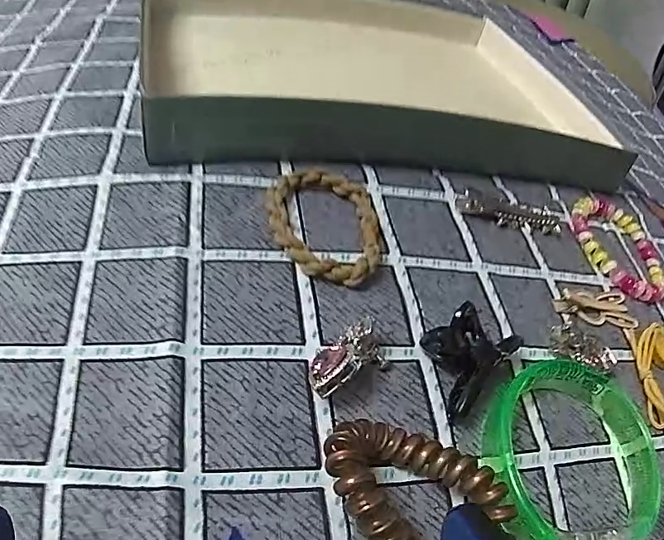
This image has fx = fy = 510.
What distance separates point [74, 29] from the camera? It's 0.318 m away.
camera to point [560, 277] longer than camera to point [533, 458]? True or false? True
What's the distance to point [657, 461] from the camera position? About 0.170 m.
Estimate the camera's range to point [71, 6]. 0.356 m.
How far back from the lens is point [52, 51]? Somewhere near 0.288 m.
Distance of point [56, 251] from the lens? Roughly 0.171 m.
